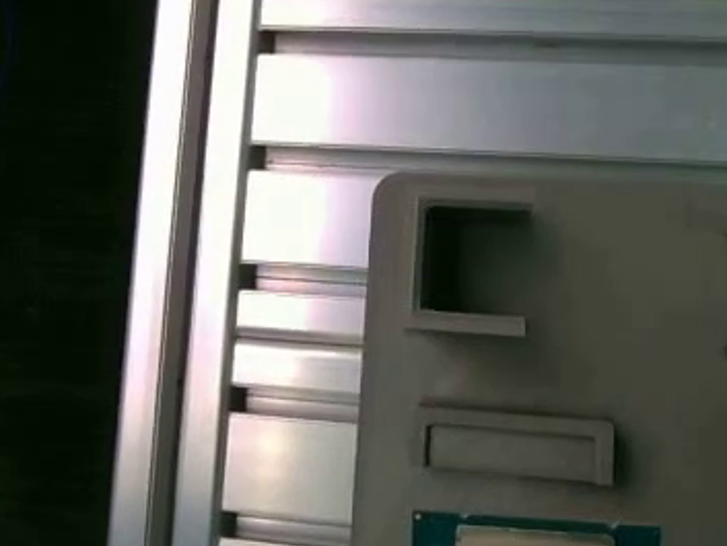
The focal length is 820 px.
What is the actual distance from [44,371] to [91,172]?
284 millimetres

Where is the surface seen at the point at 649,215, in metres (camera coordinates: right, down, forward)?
(0.089, -0.018, 0.253)

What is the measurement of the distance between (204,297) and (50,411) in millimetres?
974

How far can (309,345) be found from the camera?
10.62 inches

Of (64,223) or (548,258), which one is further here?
(64,223)

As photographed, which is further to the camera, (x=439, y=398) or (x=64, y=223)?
(x=64, y=223)

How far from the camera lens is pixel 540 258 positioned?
25.4 centimetres

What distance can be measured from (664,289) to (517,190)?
55 mm

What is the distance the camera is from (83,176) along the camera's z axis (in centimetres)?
113.5

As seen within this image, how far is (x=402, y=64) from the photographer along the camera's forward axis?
26.4cm

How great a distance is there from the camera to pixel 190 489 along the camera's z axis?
10.45 inches

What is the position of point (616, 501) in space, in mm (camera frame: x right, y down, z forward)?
(78, 70, 257)

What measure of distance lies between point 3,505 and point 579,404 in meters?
1.095

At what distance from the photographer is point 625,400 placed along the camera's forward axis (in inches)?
10.07

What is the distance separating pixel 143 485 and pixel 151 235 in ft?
0.261

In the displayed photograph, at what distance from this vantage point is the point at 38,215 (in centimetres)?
114.0

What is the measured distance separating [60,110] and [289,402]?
993 millimetres

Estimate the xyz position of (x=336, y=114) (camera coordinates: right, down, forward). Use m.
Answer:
(-0.009, -0.052, 0.266)

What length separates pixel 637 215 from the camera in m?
0.253

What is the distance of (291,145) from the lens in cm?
26.8

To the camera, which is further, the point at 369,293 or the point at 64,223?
the point at 64,223
